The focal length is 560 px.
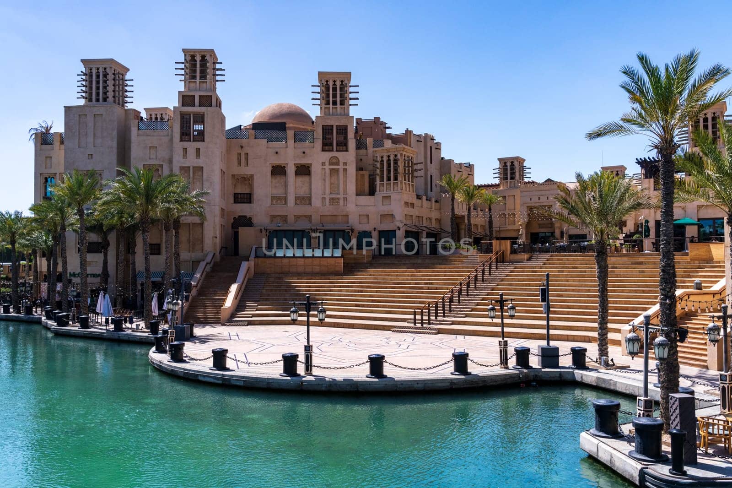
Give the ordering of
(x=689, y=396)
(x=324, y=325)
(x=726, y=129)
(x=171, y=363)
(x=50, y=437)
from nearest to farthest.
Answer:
(x=689, y=396)
(x=50, y=437)
(x=726, y=129)
(x=171, y=363)
(x=324, y=325)

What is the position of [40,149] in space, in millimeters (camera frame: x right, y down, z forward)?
(-26146, -7599, 45031)

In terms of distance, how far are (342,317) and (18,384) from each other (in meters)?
15.3

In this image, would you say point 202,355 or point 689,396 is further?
point 202,355

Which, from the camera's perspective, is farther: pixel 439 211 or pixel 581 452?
pixel 439 211

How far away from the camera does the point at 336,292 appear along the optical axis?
3322 cm

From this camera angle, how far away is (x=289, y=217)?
4531 cm

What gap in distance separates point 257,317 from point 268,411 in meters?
17.0

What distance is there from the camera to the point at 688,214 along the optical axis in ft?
131

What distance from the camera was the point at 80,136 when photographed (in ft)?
140

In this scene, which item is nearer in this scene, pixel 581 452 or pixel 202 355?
pixel 581 452

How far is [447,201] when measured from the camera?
5072 centimetres

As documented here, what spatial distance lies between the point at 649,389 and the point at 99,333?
24652mm

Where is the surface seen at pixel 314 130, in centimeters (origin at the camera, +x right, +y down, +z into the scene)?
(-415, -925, 4556)

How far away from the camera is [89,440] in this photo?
12336 mm

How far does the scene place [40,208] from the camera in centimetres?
3547

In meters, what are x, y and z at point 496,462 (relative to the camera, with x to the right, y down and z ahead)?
(2.52, 4.23, 10.83)

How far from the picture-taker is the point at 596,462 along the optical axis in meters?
10.6

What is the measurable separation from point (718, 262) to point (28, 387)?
2759 centimetres

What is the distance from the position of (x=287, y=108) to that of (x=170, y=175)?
26127mm

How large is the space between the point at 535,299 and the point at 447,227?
24436 millimetres

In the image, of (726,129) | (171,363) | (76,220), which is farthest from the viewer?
(76,220)

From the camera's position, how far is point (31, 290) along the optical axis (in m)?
49.1
